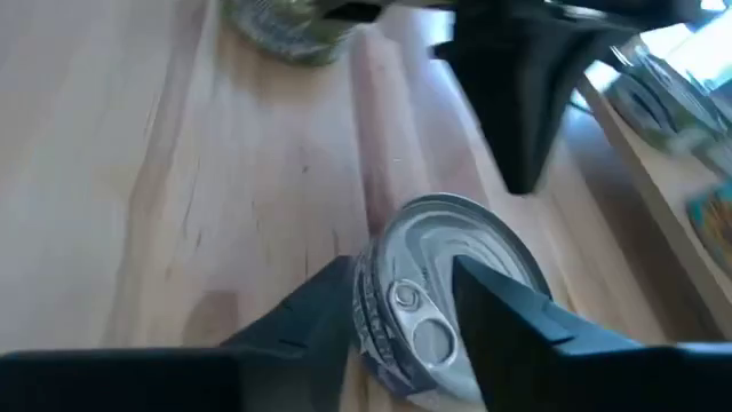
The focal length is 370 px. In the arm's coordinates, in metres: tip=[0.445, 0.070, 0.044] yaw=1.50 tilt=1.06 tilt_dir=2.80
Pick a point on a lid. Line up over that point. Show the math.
Lid: at (440, 285)
Going straight down, the gripper lands at: (374, 300)
Error right in the picture ~ 0.029 m
Error up in the picture ~ 0.011 m
Picture right, in the arm's axes = (cos(yaw), sin(yaw)) = (cos(1.50), sin(1.50)) = (0.071, 0.997)
Picture up, in the arm's axes = (-sin(yaw), cos(yaw)) = (-0.997, 0.071)
Move = error right * picture right + error up * picture up = 0.029 * (0.071, 0.997) + 0.011 * (-0.997, 0.071) = (-0.009, 0.030) m
New position = tip + move = (0.445, 0.070) + (-0.009, 0.030) = (0.436, 0.100) m
Length of the move = sqrt((-0.009)**2 + 0.030**2) = 0.031 m
Lined up before the move (within 0.02 m)? 0.031 >= 0.02, so no
